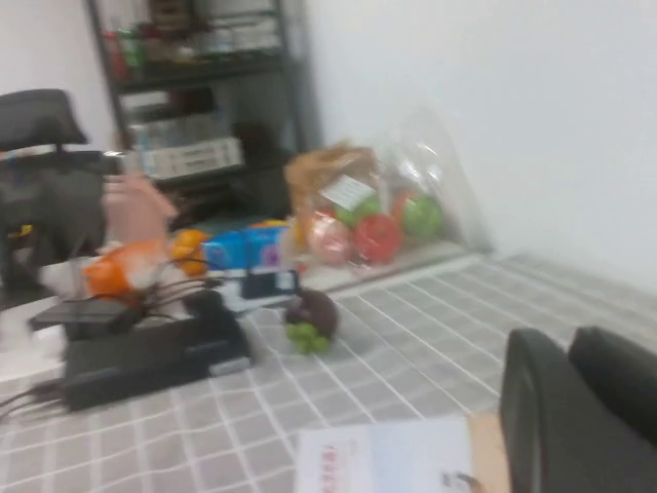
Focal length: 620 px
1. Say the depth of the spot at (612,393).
Maybe 7.8 cm.
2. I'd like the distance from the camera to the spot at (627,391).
Its depth is about 8.1 cm.
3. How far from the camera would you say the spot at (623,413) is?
The camera is 7.0 cm from the spot at (623,413).
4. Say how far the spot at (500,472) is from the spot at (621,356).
Straight line: 34.6 cm.
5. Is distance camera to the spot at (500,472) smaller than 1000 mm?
Yes
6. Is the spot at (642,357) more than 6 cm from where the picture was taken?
Yes
